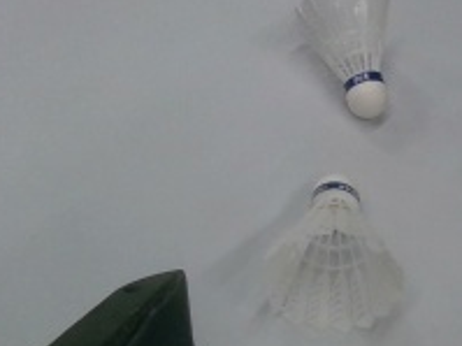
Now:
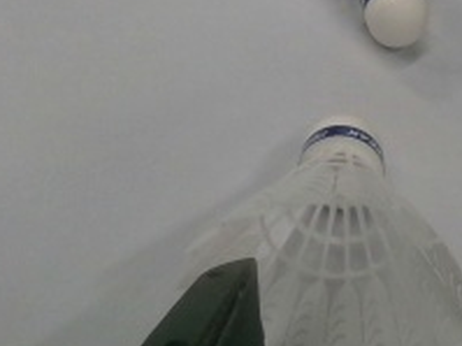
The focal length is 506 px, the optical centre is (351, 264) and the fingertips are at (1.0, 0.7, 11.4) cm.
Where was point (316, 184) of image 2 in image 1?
[322, 222]
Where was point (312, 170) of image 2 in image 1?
[319, 213]
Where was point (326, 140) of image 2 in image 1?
[325, 192]
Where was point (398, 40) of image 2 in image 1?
[368, 113]
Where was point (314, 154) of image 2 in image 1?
[318, 201]
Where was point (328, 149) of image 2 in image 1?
[326, 198]
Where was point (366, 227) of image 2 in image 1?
[351, 247]
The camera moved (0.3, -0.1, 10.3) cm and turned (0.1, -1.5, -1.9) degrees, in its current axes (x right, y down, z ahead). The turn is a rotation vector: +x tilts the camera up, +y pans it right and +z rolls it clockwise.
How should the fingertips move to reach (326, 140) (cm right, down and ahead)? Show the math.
Match in image 1: (325, 192)
Lens distortion: small
With the camera's turn undone = (325, 192) rotated by (-0.1, 1.5, 1.9) degrees = (341, 192)
Parallax in y = 192 - 140 = 52 px
Pixels from centre = 192 - 264 = -72 px
Depth = (focal length * move down - pixels from centre * move ahead) / parallax = (506 * (-0.1) - (-72) * 10.3) / 52 = (-50.6 - (-741.6)) / 52 = 691 / 52 = 13.3 cm
Right of the camera = (x - centre x) * depth / focal length = (326 - 351) * 13.3 / 506 = -0.7 cm
Down from the camera = (y - centre y) * depth / focal length = (140 - 264) * 13.3 / 506 = -3.3 cm
Offset = (right, down, depth) - fingertips = (-0.7, -3.3, 13.3) - (1.0, 0.7, 11.4) = (-1.7, -4.0, 1.9) cm
Is that point where the fingertips would close? no
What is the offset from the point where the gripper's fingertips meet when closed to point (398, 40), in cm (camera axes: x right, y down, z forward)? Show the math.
Match in image 1: (368, 113)
Lens distortion: small
With the camera's turn undone = (368, 113) rotated by (-0.1, 1.5, 1.9) degrees = (386, 115)
Parallax in y = 115 - 40 = 75 px
Pixels from centre = 115 - 264 = -149 px
Depth = (focal length * move down - pixels from centre * move ahead) / parallax = (506 * (-0.1) - (-149) * 10.3) / 75 = (-50.6 - (-1534.7)) / 75 = 1484.1 / 75 = 19.8 cm
Right of the camera = (x - centre x) * depth / focal length = (398 - 351) * 19.8 / 506 = 1.8 cm
Down from the camera = (y - centre y) * depth / focal length = (40 - 264) * 19.8 / 506 = -8.8 cm
Offset = (right, down, depth) - fingertips = (1.8, -8.8, 19.8) - (1.0, 0.7, 11.4) = (0.8, -9.5, 8.4) cm
Is that point where the fingertips would close? no
